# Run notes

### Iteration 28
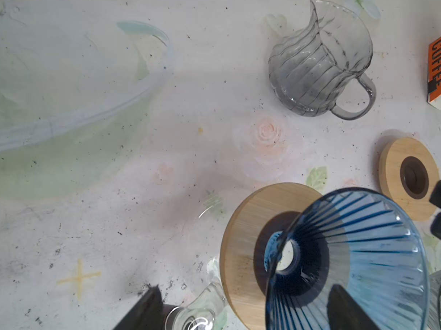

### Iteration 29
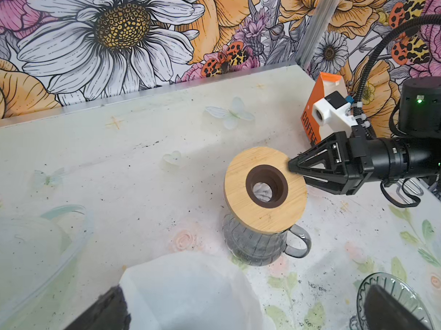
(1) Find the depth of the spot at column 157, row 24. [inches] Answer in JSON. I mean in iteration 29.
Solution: {"result_in": 20.0}
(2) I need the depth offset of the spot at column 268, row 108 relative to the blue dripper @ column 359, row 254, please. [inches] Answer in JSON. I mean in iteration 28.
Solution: {"result_in": 7.0}
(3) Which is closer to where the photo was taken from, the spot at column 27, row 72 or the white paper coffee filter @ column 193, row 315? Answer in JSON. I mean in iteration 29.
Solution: {"result": "white paper coffee filter @ column 193, row 315"}
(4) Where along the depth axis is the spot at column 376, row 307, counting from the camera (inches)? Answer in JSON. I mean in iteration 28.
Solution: {"result_in": 4.9}
